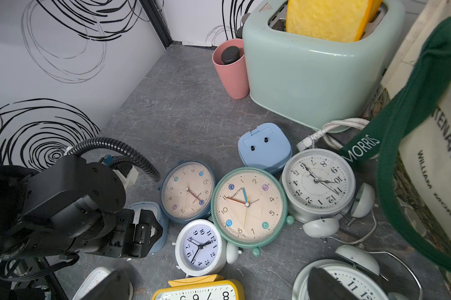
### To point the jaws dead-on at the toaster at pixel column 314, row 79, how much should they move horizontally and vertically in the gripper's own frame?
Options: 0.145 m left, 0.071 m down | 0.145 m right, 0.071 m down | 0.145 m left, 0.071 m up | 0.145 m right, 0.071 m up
0.145 m right, 0.071 m up

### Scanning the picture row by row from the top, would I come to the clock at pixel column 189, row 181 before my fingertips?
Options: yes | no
yes

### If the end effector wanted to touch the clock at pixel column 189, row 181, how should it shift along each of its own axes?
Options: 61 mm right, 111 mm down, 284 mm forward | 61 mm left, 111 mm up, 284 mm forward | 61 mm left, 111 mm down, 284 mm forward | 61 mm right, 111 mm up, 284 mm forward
61 mm left, 111 mm down, 284 mm forward

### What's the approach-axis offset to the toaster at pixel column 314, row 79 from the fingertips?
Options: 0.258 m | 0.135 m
0.258 m

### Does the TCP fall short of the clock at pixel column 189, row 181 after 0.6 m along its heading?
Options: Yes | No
No

